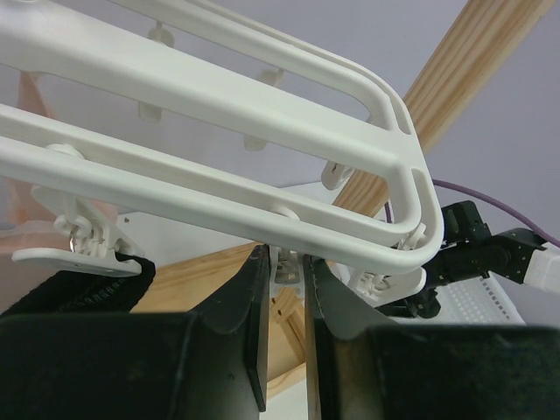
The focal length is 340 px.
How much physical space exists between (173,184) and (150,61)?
0.189 ft

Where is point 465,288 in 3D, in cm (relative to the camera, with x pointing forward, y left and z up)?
(79.4, -42.5, -18.2)

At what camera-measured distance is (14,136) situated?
9.5 centimetres

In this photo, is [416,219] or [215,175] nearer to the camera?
[215,175]

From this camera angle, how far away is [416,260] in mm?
124

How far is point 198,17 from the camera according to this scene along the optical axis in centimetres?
17.1

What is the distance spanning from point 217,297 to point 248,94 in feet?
0.298

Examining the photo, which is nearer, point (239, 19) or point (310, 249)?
point (310, 249)

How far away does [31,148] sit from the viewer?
93 mm

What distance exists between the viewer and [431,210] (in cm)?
14.2

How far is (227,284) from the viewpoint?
98 millimetres

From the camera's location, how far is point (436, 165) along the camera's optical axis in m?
0.904

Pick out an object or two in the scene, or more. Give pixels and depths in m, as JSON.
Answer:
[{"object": "white clip", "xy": [286, 274], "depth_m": 0.139}]

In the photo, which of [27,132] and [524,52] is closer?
[27,132]

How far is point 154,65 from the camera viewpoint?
0.433 feet

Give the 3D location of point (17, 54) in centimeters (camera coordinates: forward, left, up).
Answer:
(11.9, 9.3, 5.5)

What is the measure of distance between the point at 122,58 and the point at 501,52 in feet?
0.812

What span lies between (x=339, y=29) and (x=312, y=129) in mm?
472
